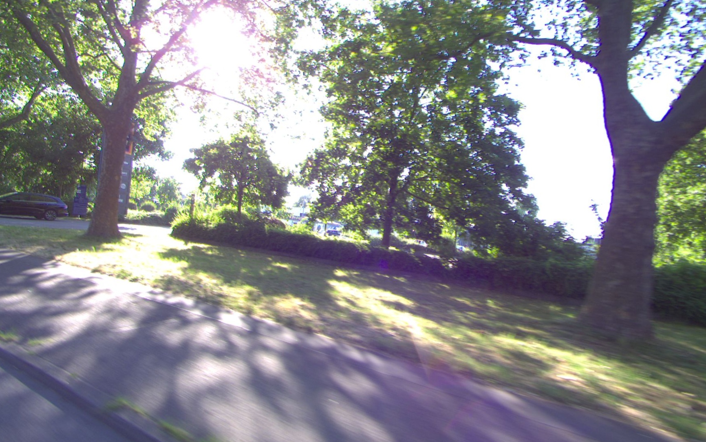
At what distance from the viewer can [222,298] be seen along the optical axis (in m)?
7.40

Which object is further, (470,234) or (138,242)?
(138,242)

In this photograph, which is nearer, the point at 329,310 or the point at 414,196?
the point at 329,310

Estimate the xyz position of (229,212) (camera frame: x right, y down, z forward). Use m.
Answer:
(-8.23, -0.55, 26.56)

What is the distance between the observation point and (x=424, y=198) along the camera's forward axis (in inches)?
783

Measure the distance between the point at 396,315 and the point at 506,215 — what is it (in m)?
10.1

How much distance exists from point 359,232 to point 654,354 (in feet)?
48.6

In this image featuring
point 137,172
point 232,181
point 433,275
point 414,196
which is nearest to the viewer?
point 433,275

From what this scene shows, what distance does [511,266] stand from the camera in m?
14.0

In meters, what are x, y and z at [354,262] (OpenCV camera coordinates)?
(0.03, 1.71, 17.27)

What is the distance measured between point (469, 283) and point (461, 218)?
8.56 feet

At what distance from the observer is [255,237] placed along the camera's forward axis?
20403 millimetres

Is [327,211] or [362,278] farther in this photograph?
[327,211]

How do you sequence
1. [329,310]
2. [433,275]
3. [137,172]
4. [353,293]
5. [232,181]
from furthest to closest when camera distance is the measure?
1. [137,172]
2. [232,181]
3. [433,275]
4. [353,293]
5. [329,310]

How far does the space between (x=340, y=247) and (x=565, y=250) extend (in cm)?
881

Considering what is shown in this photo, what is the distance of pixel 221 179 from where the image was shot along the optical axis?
26.8 metres

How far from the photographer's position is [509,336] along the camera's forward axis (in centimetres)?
696

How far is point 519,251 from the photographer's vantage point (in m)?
15.6

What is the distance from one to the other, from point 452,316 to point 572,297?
21.5 feet

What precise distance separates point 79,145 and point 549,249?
34.5 m

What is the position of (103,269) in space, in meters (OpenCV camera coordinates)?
(-5.75, 1.07, 9.09)

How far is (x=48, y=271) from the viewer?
27.7ft

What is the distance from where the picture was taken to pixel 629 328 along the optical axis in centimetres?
691
